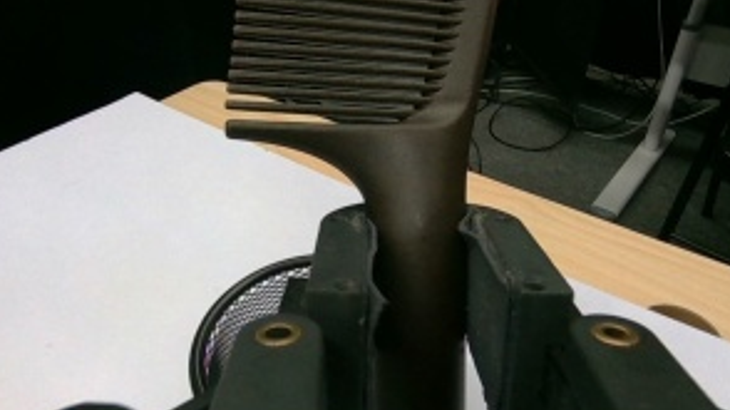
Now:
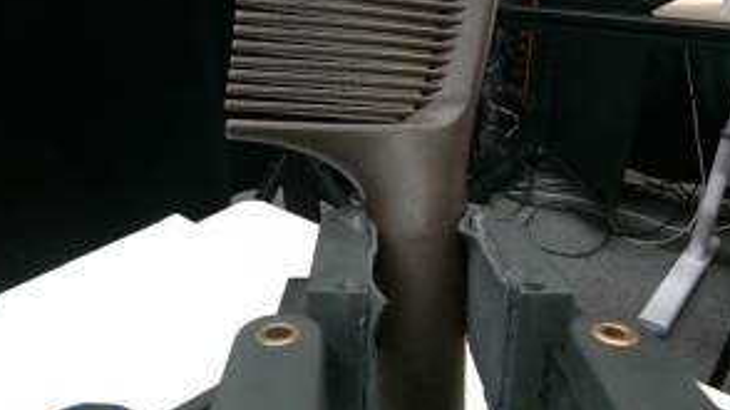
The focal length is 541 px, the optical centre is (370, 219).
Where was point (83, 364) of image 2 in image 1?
[58, 226]
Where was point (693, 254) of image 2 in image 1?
[648, 146]
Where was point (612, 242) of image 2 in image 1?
[572, 136]
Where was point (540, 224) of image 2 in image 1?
[504, 121]
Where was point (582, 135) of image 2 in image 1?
[548, 29]
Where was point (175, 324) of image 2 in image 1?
[142, 191]
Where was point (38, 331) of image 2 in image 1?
[12, 201]
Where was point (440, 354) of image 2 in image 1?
on the gripper
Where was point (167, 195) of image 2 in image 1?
[127, 83]
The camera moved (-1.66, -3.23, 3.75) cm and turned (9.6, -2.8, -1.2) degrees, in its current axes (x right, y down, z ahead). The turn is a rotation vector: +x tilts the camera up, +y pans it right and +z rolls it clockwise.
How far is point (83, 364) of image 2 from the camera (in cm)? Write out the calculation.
Same point in image 1: (58, 226)
Lens distortion: small
With the camera's turn undone = (58, 226) rotated by (-9.6, 2.8, 1.2) degrees = (87, 310)
Parallax in y = 310 − 364 = -54 px
Pixels from centre = 310 − 219 = 91 px
Depth = (focal length × move down − pixels from centre × move ahead) / parallax = (541 × (-3.23) − 91 × 3.75) / (-54) = (-1747.43 − 341.25) / (-54) = -2088.68 / (-54) = 38.7 cm
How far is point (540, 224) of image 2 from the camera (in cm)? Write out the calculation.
Same point in image 1: (504, 121)
Lens distortion: small
With the camera's turn undone = (504, 121) rotated by (-9.6, 2.8, 1.2) degrees = (531, 215)
Parallax in x = 531 − 540 = -9 px, too small to triangulate
Depth by eye ≈ 177.4 cm
